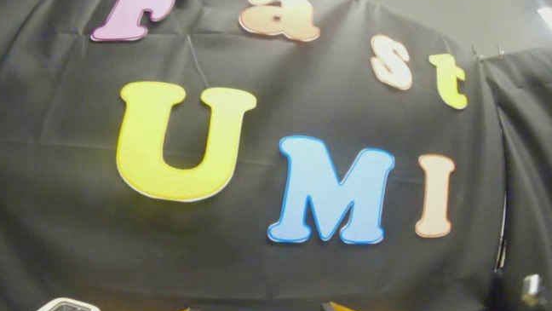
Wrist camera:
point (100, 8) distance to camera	25.5 inches.
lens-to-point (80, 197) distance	21.9 inches.
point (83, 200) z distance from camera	22.0 inches.
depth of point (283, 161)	28.8 inches.
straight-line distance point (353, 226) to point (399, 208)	7.4 inches.
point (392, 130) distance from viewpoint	32.5 inches.
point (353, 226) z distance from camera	29.2 inches.
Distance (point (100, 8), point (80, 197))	28.0 inches.
